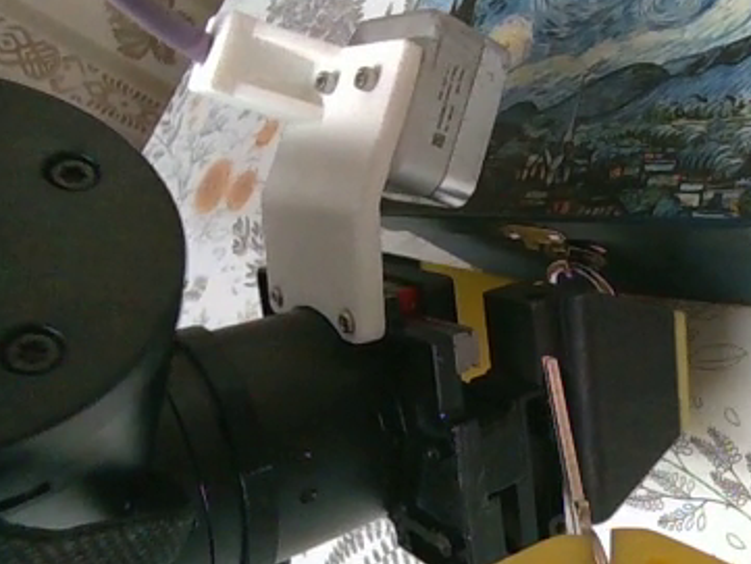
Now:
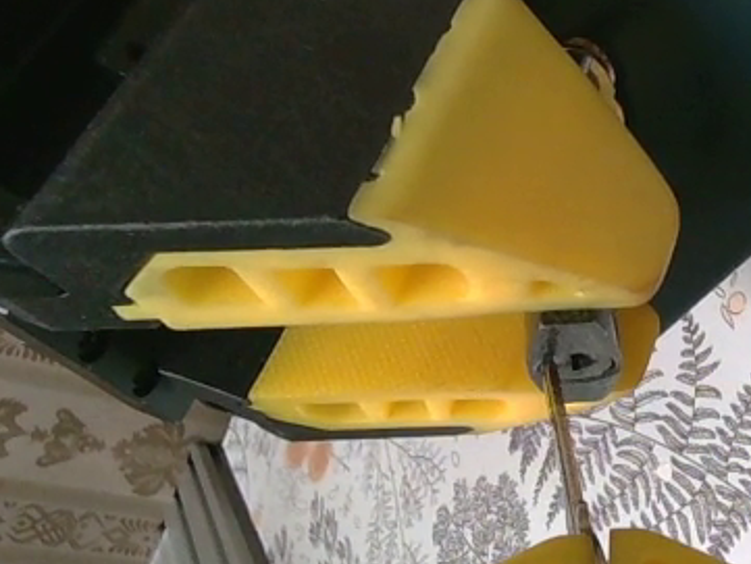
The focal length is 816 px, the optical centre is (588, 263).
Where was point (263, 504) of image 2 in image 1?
hidden
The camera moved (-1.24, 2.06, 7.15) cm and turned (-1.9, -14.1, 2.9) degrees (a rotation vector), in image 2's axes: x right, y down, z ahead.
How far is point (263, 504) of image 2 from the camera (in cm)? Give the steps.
In image 1: hidden, so can't triangulate
Depth ≈ 51.2 cm
